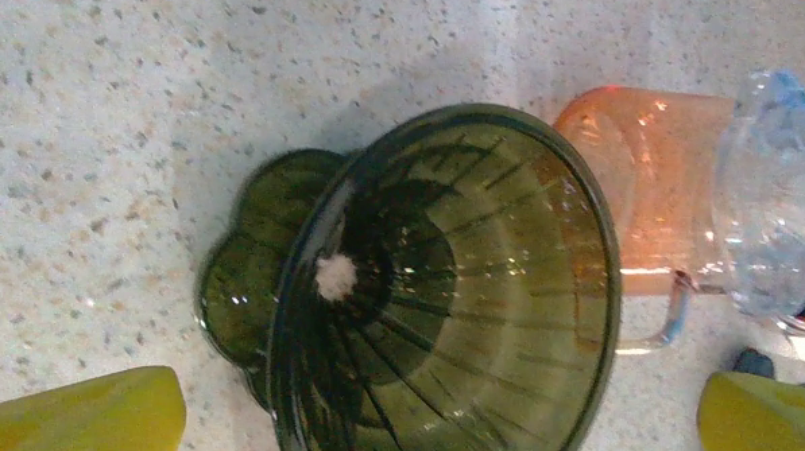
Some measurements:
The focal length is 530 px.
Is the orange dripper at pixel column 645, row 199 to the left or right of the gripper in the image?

right

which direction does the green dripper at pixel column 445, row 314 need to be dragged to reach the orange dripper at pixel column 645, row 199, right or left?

right

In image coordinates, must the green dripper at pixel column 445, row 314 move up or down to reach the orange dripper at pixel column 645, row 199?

up

